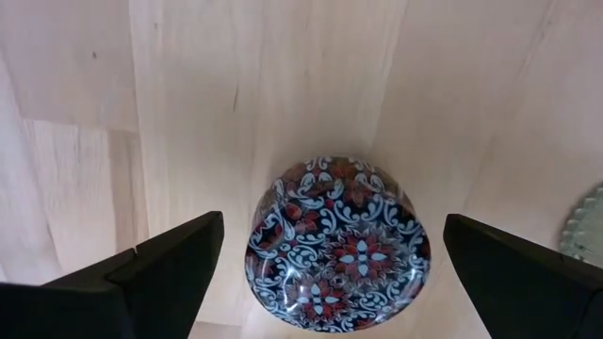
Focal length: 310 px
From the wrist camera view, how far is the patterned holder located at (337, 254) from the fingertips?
About 1.5cm.
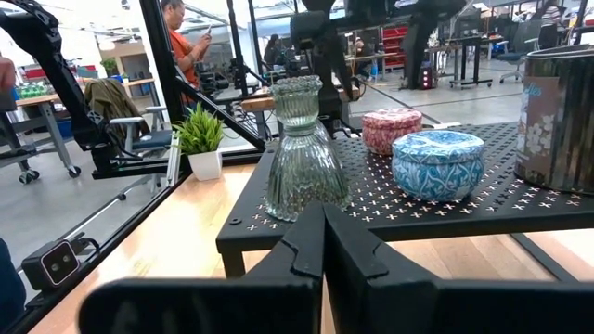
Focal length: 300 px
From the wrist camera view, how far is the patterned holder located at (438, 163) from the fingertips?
About 11.8cm.
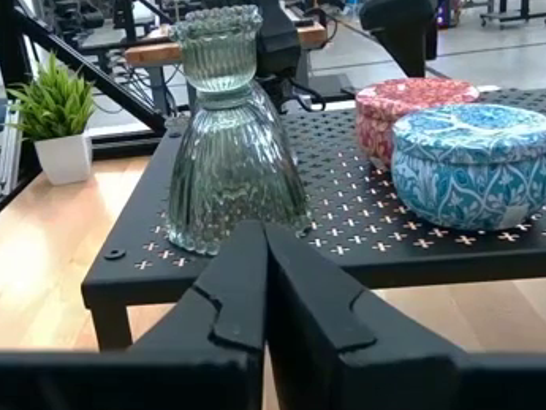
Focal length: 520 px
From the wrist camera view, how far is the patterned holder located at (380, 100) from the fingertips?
About 19.1cm.
